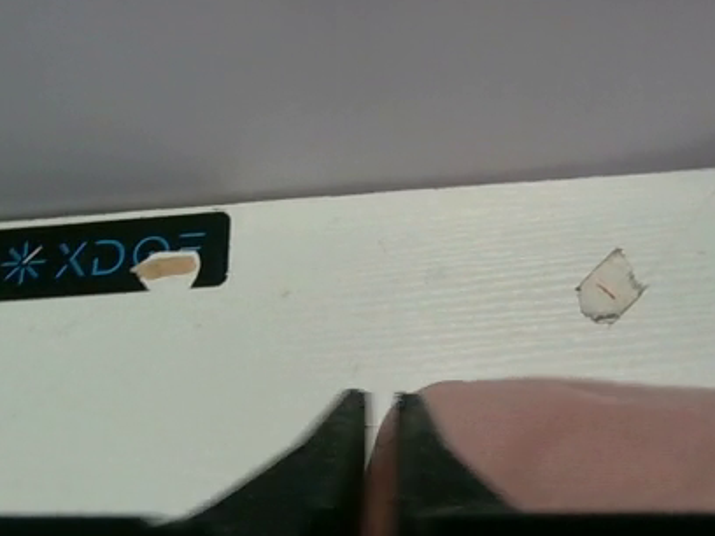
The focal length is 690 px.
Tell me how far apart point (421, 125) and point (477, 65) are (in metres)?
0.04

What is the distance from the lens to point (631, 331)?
0.841ft

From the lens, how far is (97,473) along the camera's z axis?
10.36 inches

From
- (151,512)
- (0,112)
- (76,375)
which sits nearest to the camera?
(151,512)

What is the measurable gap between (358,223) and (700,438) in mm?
156

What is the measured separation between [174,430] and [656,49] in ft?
0.74

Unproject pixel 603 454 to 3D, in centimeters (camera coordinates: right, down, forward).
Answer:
(8.7, 6.5, 23.2)

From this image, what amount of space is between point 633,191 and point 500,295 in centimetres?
7.3

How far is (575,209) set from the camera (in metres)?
0.28

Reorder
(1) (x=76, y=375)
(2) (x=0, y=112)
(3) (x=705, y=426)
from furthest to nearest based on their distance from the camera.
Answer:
(1) (x=76, y=375) → (2) (x=0, y=112) → (3) (x=705, y=426)

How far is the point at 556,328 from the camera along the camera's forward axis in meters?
0.26

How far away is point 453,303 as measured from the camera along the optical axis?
0.891 feet

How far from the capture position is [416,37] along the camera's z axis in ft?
0.77

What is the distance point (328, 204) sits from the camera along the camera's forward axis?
299 millimetres

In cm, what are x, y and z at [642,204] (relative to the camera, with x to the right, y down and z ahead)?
(11.8, -2.6, 27.9)

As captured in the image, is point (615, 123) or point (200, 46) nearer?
point (200, 46)

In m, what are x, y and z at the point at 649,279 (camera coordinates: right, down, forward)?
(0.115, 0.004, 0.264)

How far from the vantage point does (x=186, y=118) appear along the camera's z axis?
0.27 meters

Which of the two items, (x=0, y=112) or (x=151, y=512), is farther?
(x=0, y=112)

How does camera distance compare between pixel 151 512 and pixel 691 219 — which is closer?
pixel 151 512

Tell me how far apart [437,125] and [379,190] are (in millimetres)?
47

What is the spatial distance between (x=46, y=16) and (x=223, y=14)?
5.3 cm

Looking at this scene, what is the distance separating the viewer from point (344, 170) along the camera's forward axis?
29.7 centimetres
